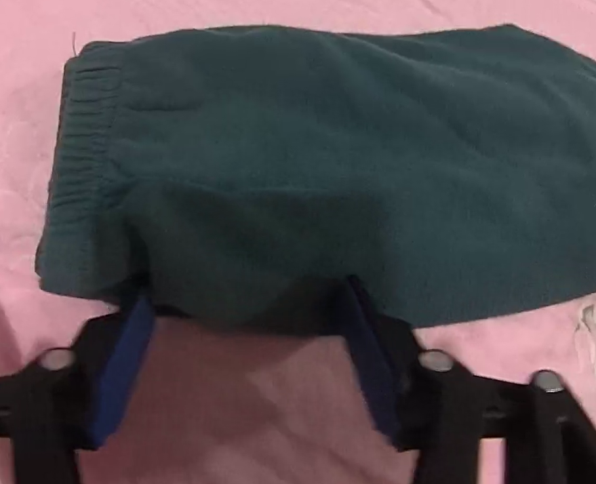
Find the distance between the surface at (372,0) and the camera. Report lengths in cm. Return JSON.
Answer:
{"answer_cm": 21.3}
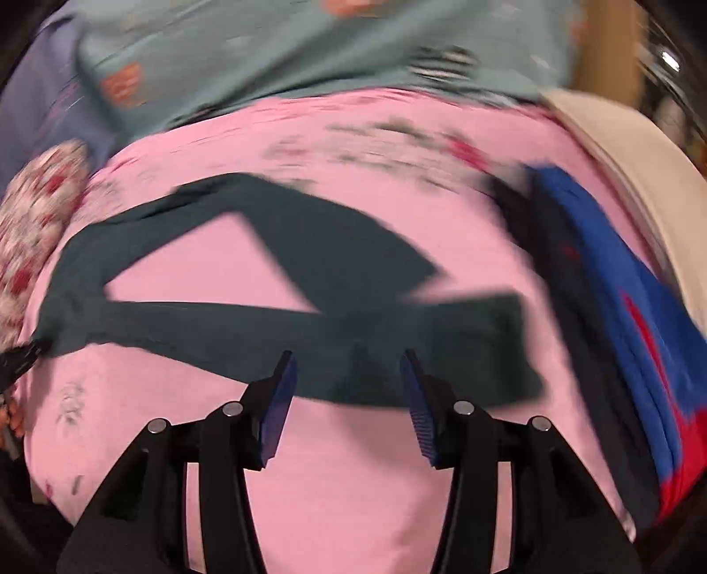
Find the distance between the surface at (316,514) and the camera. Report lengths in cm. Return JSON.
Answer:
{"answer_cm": 12.9}
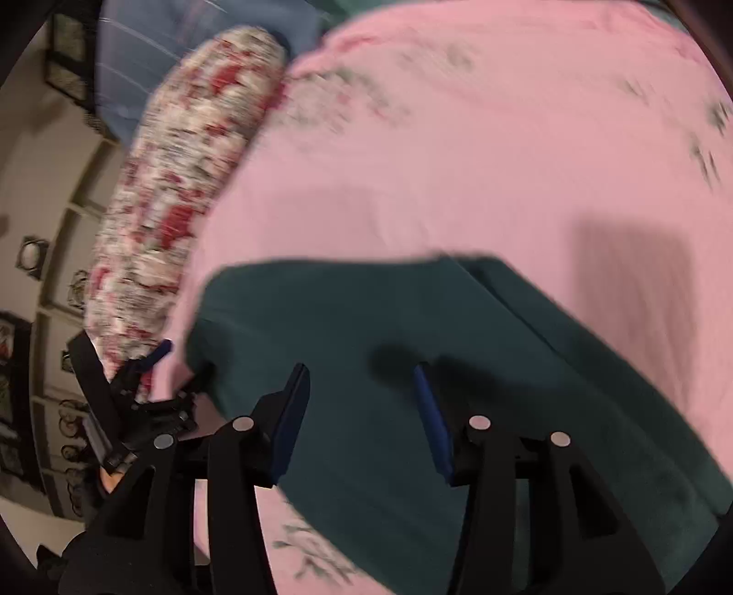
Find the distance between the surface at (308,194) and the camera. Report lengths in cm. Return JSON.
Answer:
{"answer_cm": 25.3}
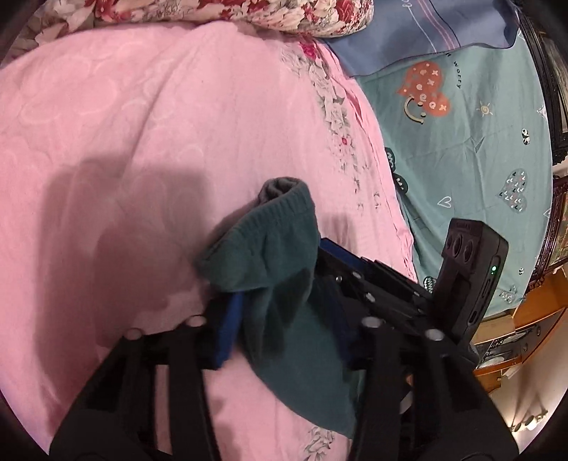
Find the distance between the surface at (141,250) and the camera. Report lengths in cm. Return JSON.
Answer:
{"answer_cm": 8.5}
